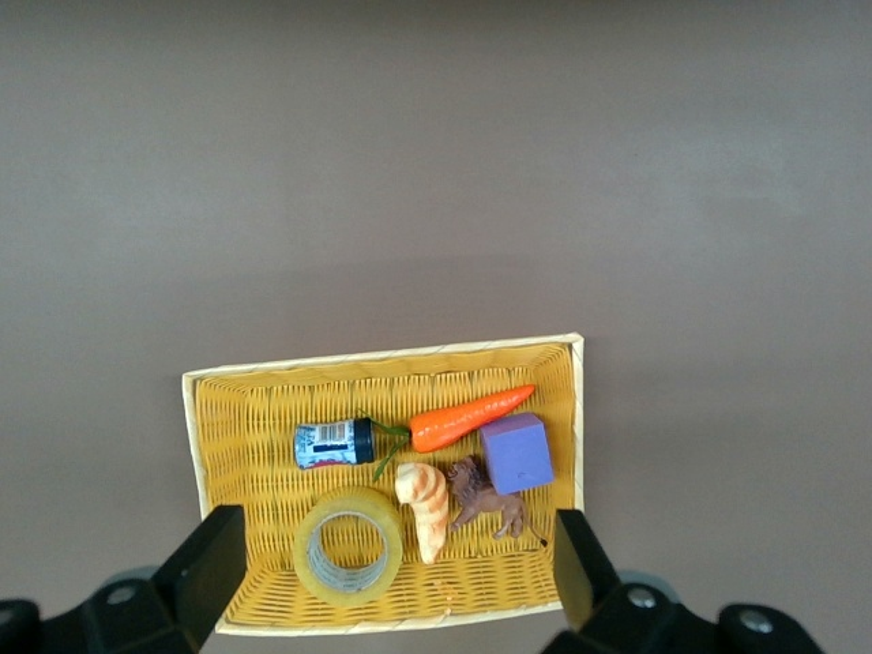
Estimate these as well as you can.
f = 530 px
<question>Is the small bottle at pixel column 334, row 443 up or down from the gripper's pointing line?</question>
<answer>To aim directly at the small bottle at pixel column 334, row 443, the end effector must shift, in its own frame, down.</answer>
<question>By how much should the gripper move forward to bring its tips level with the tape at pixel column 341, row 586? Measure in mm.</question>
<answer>About 354 millimeters along the axis.</answer>
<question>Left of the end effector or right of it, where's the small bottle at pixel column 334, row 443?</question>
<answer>Left.</answer>
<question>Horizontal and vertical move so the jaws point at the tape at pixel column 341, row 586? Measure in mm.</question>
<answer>Just 87 millimeters to the left and 249 millimeters down.</answer>
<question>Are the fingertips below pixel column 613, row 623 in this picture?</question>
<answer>No.</answer>
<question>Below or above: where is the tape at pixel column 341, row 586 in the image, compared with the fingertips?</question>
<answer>The tape at pixel column 341, row 586 appears below the fingertips in the image.</answer>
